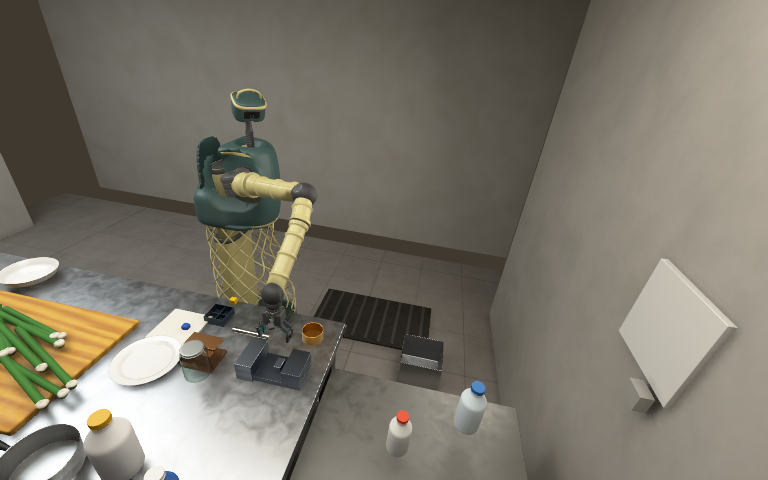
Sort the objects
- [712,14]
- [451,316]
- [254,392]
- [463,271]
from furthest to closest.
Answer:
1. [463,271]
2. [451,316]
3. [254,392]
4. [712,14]

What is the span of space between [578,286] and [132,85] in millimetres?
4977

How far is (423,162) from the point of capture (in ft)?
12.598

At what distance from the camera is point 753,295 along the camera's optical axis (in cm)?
76.2

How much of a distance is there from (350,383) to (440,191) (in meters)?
2.801

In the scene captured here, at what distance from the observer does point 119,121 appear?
4.288m

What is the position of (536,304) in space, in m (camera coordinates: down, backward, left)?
(0.389, -2.079, -0.919)

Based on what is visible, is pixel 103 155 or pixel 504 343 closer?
pixel 504 343

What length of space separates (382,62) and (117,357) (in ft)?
10.532

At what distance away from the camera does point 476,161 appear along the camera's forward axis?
12.236 ft

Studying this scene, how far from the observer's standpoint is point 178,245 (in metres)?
3.773

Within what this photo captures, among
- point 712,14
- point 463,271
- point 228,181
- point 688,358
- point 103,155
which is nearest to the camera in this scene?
point 688,358

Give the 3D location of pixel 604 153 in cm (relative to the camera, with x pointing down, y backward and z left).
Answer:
(-39.1, -155.9, -99.7)

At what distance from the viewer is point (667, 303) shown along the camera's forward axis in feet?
3.237

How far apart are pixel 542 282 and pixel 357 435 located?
53.16 inches

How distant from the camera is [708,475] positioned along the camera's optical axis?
2.602ft

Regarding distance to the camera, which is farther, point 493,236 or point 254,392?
point 493,236

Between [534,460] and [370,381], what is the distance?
94.4 cm

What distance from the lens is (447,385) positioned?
8.318ft

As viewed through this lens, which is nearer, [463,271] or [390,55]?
[390,55]

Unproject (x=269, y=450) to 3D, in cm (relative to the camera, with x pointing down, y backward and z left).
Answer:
(72.7, -119.0, 39.5)

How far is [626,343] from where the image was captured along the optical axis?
1138mm

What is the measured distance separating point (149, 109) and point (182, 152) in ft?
1.898
